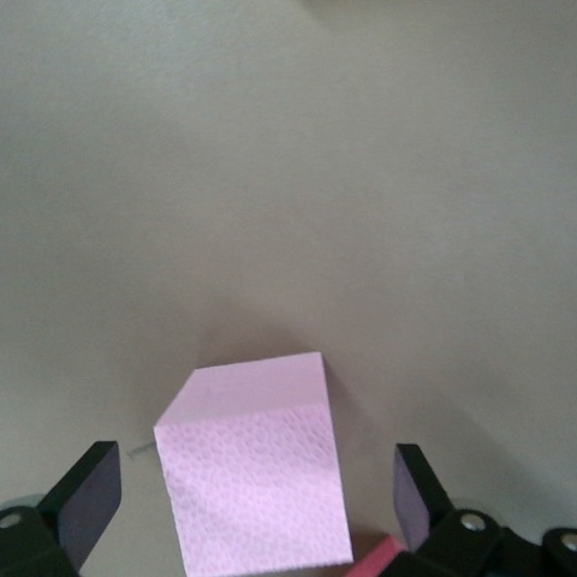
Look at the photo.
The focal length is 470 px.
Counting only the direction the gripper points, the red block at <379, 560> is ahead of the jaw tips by 52 mm.
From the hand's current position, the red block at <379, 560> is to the right.
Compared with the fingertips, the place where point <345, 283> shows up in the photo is higher.
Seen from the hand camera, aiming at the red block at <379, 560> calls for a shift down.
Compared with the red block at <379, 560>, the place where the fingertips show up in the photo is higher.
